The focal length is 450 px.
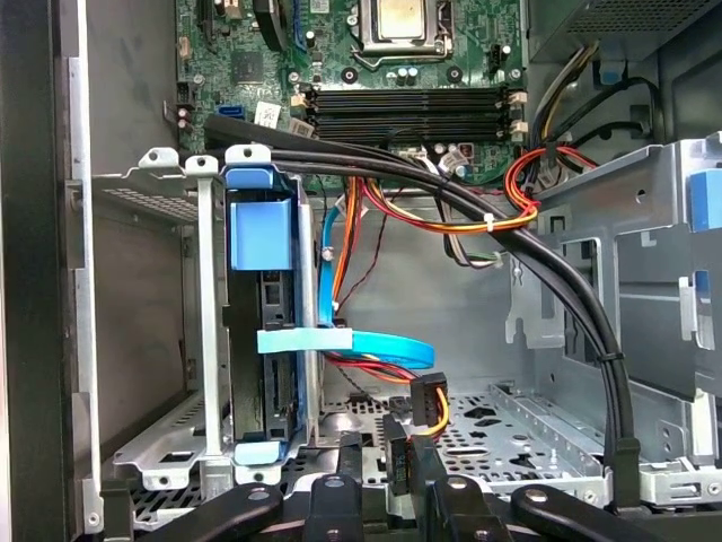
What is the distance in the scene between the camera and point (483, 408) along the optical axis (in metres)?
0.291

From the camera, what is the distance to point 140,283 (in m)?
0.252

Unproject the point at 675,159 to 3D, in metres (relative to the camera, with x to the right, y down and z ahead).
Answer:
(0.126, -0.047, 0.177)

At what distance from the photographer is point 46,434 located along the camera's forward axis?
152 millimetres

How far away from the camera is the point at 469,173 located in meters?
0.316

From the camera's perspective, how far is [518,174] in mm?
317

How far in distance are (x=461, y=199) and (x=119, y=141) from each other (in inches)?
7.33

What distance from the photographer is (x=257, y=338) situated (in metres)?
0.174

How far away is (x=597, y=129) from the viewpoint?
327mm

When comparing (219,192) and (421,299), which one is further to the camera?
(421,299)

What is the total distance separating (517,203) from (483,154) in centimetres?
6.3

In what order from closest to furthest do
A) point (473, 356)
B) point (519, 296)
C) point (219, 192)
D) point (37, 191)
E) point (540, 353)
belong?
point (37, 191) < point (219, 192) < point (519, 296) < point (540, 353) < point (473, 356)

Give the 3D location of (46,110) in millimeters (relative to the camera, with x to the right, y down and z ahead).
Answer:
(-109, -58, 153)

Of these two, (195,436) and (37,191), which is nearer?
(37,191)

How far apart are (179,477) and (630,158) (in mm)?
230

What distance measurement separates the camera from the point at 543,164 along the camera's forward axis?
32.1 centimetres

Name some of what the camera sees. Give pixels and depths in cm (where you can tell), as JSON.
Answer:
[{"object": "black power connector", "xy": [426, 401], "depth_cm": 18.9}, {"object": "disk", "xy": [244, 373], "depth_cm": 17.5}, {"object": "blue ribbon cable", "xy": [372, 344]}]

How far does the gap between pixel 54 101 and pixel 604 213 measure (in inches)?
9.64
